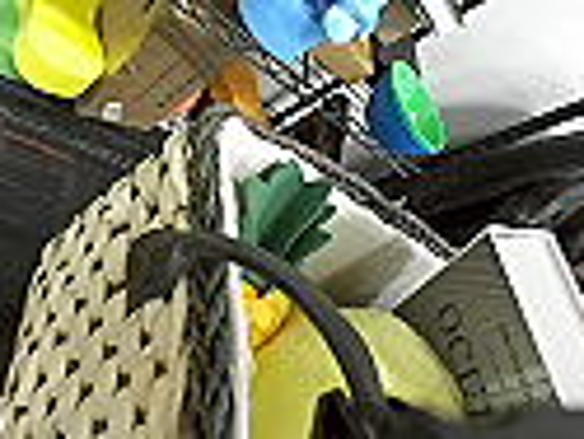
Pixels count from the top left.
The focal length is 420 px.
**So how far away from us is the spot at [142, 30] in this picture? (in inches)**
Maybe 22.7 in.

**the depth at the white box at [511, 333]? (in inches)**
It's roughly 13.8 in from the lens.

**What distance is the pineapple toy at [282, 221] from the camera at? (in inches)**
12.7 in.

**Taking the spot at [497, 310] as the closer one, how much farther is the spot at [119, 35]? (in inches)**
Roughly 9.9 in.

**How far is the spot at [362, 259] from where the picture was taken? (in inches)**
Approximately 17.0 in.

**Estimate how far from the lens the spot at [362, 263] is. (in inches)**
The camera is 17.2 in from the spot at [362, 263].

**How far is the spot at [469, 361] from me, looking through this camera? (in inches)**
14.5 in from the camera.

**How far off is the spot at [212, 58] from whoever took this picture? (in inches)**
Close to 25.0 in.

